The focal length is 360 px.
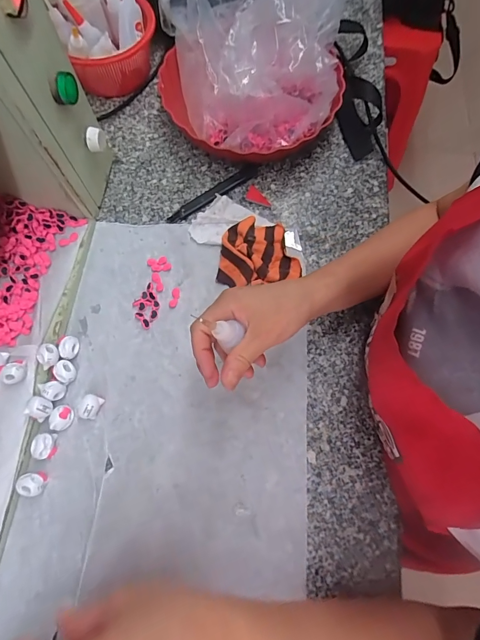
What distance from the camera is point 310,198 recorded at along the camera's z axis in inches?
19.02

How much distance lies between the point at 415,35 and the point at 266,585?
124.8 cm

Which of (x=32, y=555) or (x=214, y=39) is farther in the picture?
(x=214, y=39)

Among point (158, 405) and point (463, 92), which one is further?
point (463, 92)

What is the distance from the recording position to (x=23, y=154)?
14.22 inches

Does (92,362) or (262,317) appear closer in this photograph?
(262,317)

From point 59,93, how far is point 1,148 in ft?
0.264

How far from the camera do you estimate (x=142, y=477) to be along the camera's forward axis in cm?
36.8

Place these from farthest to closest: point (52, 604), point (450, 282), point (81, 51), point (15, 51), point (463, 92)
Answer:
point (463, 92) → point (81, 51) → point (52, 604) → point (15, 51) → point (450, 282)

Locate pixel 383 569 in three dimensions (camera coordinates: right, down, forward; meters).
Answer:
(0.138, 0.239, 0.344)

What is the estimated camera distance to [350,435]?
1.262 ft

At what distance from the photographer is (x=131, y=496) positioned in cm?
36.0

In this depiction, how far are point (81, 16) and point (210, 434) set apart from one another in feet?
1.846

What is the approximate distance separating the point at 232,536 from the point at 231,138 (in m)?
0.453

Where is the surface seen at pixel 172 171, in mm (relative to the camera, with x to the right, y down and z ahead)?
(-94, -205, 498)

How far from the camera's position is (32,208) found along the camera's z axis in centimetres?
43.7

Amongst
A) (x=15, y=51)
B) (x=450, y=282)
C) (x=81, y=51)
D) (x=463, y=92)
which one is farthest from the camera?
(x=463, y=92)

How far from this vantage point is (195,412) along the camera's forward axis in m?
0.390

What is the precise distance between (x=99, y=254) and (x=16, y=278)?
97 mm

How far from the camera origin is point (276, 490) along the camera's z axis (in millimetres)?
366

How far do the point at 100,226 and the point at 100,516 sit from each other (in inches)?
13.28

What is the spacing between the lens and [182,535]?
0.350 metres

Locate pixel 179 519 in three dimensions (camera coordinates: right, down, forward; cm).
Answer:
(-6.0, 19.7, 35.3)
